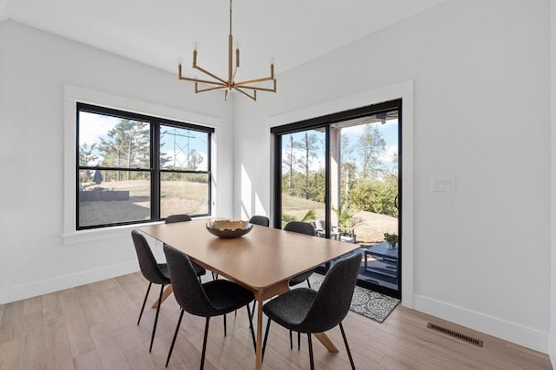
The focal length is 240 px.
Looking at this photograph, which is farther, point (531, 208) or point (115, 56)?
point (115, 56)

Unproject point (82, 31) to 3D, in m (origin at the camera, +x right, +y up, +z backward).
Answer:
(-2.20, 1.73, -2.67)

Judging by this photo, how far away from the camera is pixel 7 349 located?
5.81 feet

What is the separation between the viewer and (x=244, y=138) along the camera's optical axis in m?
4.36

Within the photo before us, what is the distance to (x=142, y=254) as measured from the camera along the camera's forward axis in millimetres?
1876

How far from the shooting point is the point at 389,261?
288 centimetres

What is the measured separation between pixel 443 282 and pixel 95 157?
4.21 m

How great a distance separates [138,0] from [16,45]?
1517mm

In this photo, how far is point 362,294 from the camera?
2.75 m

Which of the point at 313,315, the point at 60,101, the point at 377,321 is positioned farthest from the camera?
the point at 60,101

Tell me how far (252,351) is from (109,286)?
2.11 meters

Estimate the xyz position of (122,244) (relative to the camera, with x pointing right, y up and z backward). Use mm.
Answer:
(-2117, -806, -3249)

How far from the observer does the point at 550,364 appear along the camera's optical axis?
174 cm

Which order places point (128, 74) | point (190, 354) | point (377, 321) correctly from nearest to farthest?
point (190, 354) < point (377, 321) < point (128, 74)

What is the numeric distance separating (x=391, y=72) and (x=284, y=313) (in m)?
2.57

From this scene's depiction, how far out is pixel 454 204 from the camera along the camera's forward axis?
226 cm

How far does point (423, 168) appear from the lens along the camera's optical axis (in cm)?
243

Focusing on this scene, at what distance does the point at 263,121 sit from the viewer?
4.02 m

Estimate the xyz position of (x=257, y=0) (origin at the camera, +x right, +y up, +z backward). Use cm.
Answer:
(-19, 170, -222)

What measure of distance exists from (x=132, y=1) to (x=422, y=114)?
9.78ft

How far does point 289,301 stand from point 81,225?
2.91 metres

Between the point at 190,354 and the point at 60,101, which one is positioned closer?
the point at 190,354

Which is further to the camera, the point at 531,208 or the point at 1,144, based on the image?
the point at 1,144
